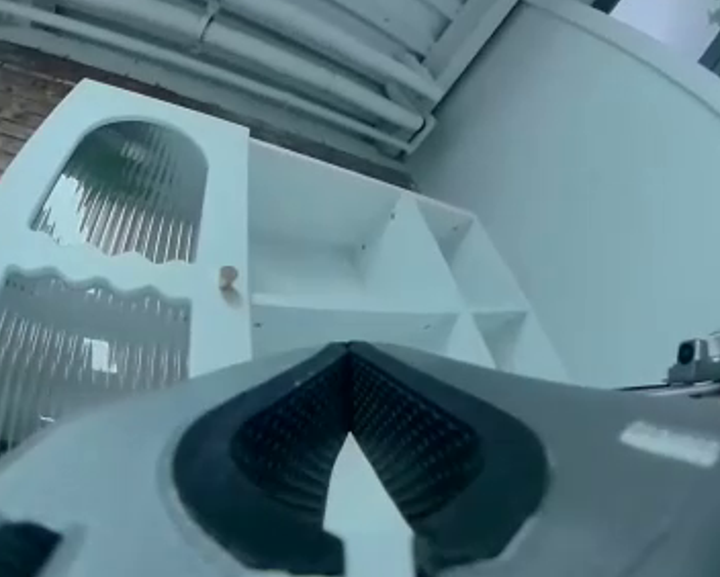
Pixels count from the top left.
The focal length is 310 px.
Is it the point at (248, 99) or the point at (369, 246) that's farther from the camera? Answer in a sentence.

In terms of distance to the camera, between the point at (248, 99) and the point at (369, 246) the larger belongs to the point at (248, 99).

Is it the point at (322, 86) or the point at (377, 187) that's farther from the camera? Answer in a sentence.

In terms of distance to the camera, between the point at (322, 86) and the point at (377, 187) the larger belongs to the point at (322, 86).

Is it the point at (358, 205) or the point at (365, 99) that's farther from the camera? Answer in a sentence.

In terms of distance to the camera, between the point at (358, 205) and the point at (365, 99) the larger belongs to the point at (365, 99).

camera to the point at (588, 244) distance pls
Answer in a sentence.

Looking through the camera, the point at (588, 244) is about 886 mm away.

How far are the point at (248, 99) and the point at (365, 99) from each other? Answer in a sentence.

Between the point at (248, 99) and the point at (365, 99), the distance is 470 mm.

